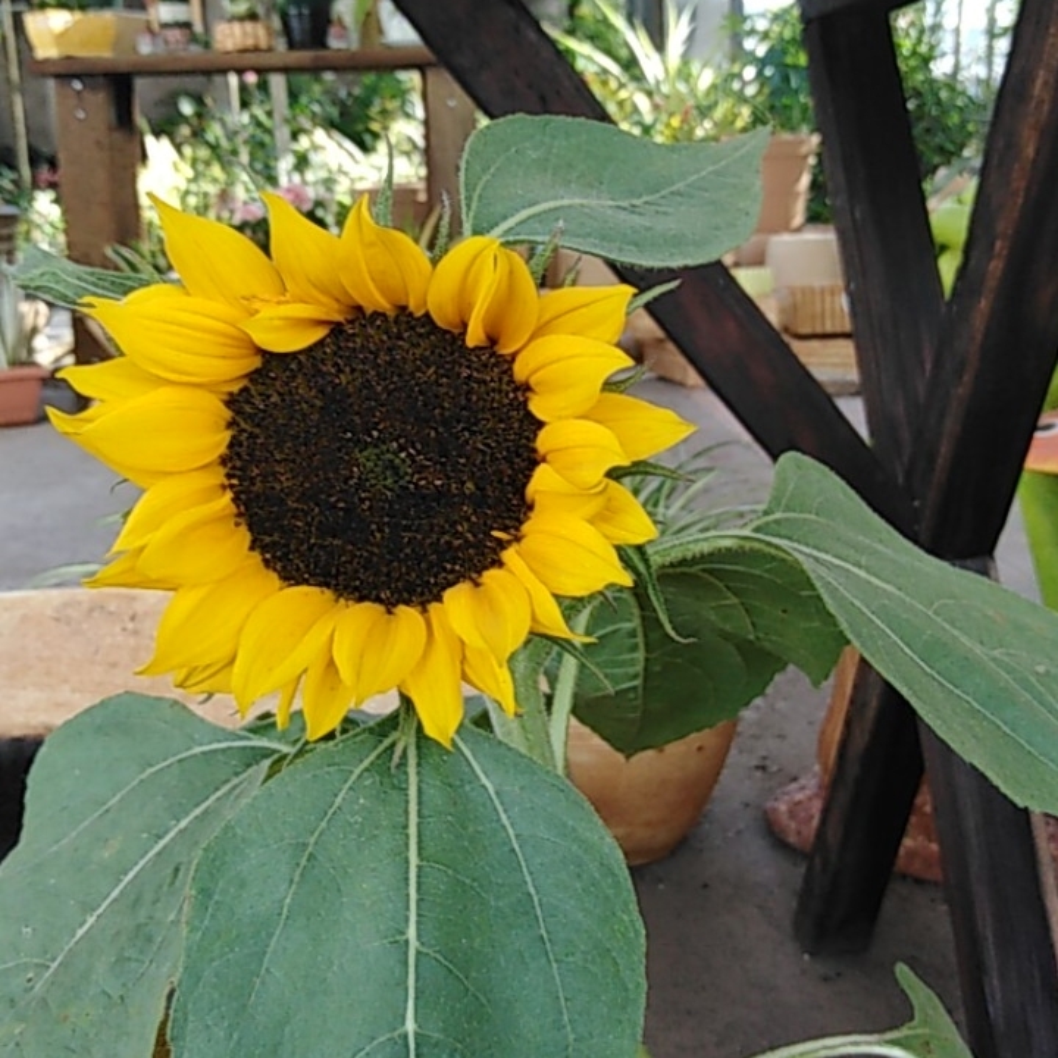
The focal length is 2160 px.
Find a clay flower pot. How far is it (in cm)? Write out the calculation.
Location: (648, 786)
Edge pixels: (582, 792), (719, 776)
Size in the image = √((719 − 582)² + (792 − 776)²) = 138 px
Real size ≈ 16.5 cm
Depth = focal length × real size ÷ size in the image = 2160 × 16.5 ÷ 138 = 258.3 cm
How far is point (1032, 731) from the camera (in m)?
1.35
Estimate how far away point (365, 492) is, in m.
1.33
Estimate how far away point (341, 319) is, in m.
1.34
